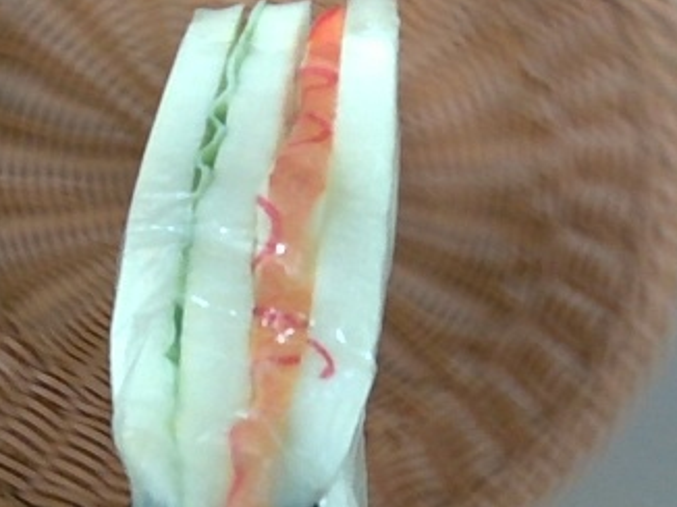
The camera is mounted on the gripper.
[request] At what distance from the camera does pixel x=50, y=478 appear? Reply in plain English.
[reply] 294mm or so.
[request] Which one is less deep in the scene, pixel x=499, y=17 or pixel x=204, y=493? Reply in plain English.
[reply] It's pixel x=204, y=493.
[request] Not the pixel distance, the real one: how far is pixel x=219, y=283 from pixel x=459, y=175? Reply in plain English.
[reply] I get 166mm.
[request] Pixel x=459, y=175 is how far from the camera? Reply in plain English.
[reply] 289mm or so.
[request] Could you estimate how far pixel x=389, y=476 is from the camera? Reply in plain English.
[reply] Pixel x=389, y=476 sits about 301mm away.
